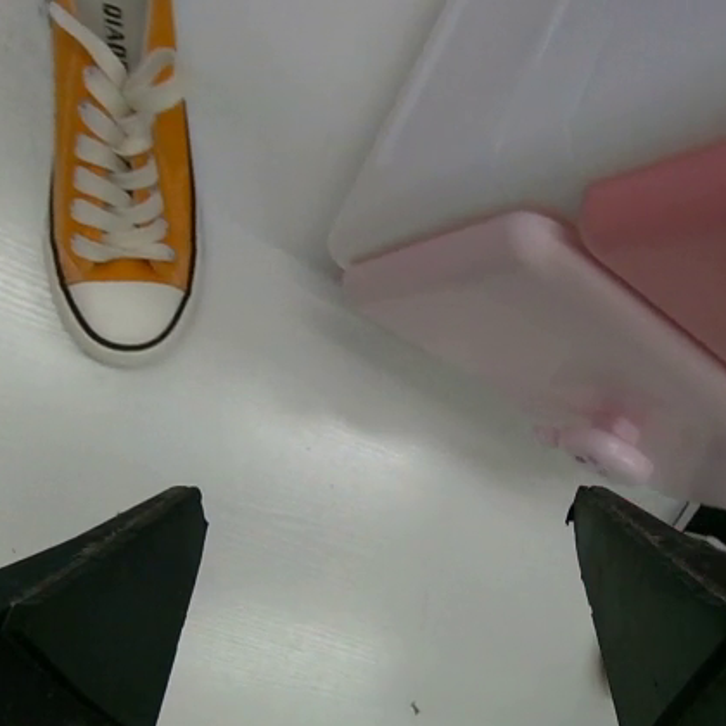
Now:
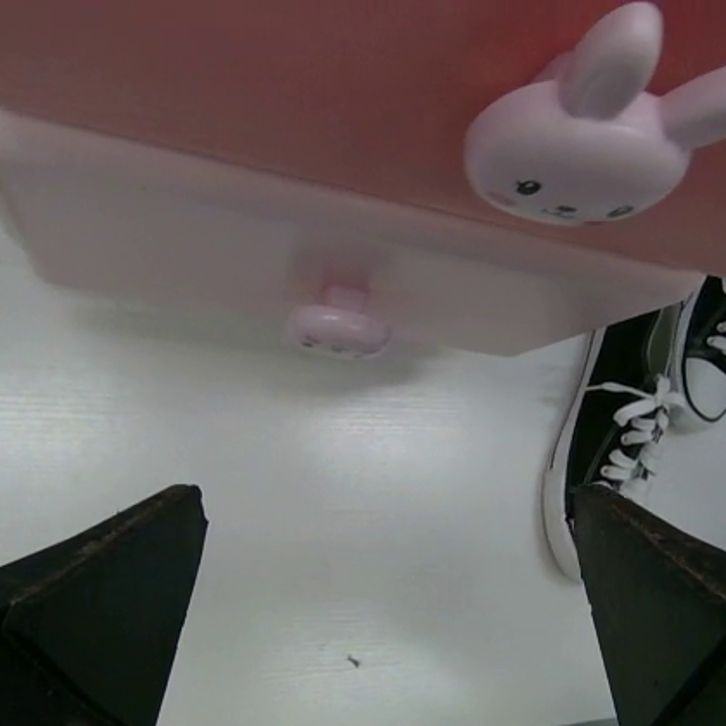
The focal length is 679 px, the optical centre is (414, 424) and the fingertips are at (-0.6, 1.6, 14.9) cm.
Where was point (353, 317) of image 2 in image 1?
[628, 450]
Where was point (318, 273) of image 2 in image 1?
[597, 397]
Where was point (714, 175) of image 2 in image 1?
out of view
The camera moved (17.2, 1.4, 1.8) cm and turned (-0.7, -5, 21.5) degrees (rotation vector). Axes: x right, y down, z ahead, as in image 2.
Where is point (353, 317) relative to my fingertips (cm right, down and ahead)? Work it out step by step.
Match in image 1: (628, 450)
Lens distortion: small
With the camera's turn undone = (628, 450) rotated by (0.7, 5, -21.5) degrees = (687, 349)
Disparity in x = 687 − 353 = 334 px
Pixels from centre = 687 − 414 = 273 px
Depth = (focal length × move right − pixels from centre × move ahead) / disparity = (679 × 17.2 − 273 × 1.8) / 334 = (11678.8 − 491.4) / 334 = 11187.4 / 334 = 33.5 cm
Right of the camera = (x − centre x) × depth / focal length = (353 − 414) × 33.5 / 679 = -3.0 cm
Down from the camera = (y − centre y) × depth / focal length = (317 − 424) × 33.5 / 679 = -5.3 cm
Offset = (right, down, depth) − fingertips = (-3.0, -5.3, 33.5) − (-0.6, 1.6, 14.9) = (-2.4, -6.9, 18.6) cm
If I closed now, would that point be between the fingertips? no
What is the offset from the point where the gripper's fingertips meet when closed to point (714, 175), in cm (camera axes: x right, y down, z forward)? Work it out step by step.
Match in image 1: out of view, so can't triangulate
Depth by eye ≈ 21.1 cm
Right of the camera = (x − centre x) × depth / focal length = (714 − 414) × 21.1 / 679 = 9.3 cm
Down from the camera = (y − centre y) × depth / focal length = (175 − 424) × 21.1 / 679 = -7.7 cm
Offset = (right, down, depth) − fingertips = (9.3, -7.7, 21.1) − (-0.6, 1.6, 14.9) = (9.9, -9.3, 6.2) cm
If I closed now, would that point be between the fingertips? no
